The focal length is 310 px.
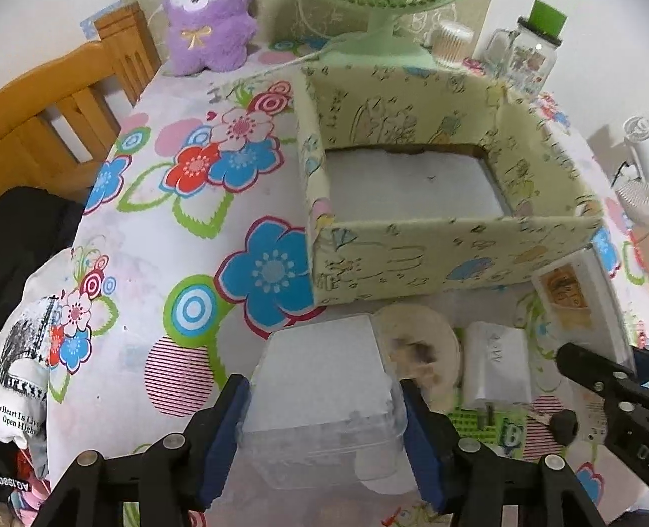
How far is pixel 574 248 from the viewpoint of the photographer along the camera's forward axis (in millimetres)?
160

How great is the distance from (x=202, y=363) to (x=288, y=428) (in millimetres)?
134

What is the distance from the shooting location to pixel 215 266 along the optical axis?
0.228 meters

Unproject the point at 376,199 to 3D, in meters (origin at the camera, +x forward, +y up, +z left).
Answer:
(0.250, 0.054, -0.043)

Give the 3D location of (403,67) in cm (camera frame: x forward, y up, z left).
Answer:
(20.0, 15.5, -6.1)

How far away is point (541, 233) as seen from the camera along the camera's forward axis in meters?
0.140

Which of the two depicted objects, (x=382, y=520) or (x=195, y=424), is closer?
(x=195, y=424)

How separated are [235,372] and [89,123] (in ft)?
1.992

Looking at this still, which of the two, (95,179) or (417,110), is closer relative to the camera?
(417,110)

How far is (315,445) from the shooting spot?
82mm

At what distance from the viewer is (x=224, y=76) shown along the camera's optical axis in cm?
36.3

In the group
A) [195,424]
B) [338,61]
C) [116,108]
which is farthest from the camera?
[116,108]

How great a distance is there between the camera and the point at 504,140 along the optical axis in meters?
0.234

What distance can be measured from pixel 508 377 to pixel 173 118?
1.389 feet

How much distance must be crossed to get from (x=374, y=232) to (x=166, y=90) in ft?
1.351

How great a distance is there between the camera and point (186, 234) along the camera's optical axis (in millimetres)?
242

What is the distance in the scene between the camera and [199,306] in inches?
8.43

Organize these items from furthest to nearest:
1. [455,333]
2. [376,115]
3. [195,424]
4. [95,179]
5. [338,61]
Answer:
[95,179]
[338,61]
[376,115]
[455,333]
[195,424]

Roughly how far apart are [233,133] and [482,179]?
25.8cm

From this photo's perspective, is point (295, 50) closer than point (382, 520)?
No

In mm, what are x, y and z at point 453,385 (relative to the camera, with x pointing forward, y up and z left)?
(179, -78, -86)

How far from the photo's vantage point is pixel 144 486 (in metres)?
0.049

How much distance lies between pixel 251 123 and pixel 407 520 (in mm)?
384
